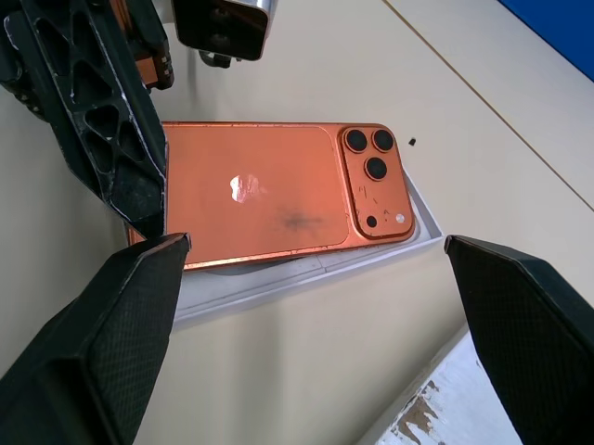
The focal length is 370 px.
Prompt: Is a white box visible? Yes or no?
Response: Yes

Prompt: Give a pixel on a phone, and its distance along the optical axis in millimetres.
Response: x=270, y=199, 181 millimeters

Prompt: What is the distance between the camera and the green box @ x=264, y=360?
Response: I don't see any green box in this image.

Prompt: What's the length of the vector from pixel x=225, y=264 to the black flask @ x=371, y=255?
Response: This photo doesn't show any black flask.

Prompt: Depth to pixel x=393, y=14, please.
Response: 317 millimeters

